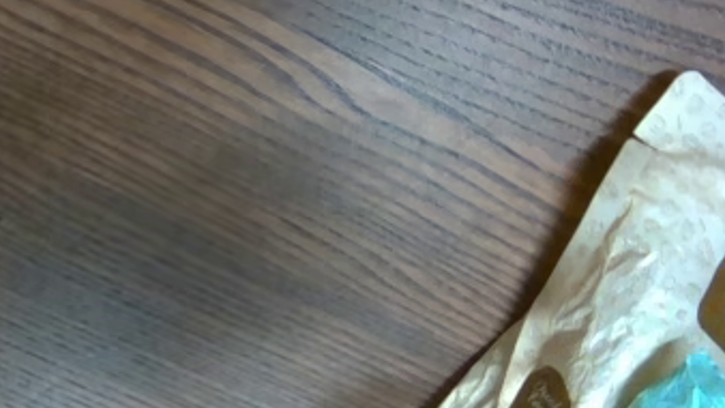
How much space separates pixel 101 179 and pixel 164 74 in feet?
0.130

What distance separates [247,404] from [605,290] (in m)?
0.125

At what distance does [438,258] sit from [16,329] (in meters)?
0.148

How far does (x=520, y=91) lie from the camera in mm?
237

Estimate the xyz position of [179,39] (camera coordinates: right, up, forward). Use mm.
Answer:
(-58, 51, 216)

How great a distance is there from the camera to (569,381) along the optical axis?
0.221 m

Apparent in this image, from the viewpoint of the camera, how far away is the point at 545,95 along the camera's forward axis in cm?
23.9

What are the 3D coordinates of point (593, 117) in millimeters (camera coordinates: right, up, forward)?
(73, 28, 243)

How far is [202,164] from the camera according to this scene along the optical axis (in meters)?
0.225

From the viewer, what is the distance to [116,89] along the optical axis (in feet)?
0.707

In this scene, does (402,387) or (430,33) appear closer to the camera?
(430,33)

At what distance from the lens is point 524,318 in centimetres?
24.4

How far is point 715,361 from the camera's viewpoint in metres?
0.222

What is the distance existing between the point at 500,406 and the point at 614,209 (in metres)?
0.075

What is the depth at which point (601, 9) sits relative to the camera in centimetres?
23.6

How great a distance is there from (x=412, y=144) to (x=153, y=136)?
0.084 metres

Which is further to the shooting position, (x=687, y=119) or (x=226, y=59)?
(x=687, y=119)

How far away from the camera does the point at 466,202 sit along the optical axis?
0.792ft

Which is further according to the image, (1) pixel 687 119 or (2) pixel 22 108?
(1) pixel 687 119

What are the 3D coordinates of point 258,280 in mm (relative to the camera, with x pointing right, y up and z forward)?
(-36, -26, 235)

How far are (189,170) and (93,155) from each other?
32 mm
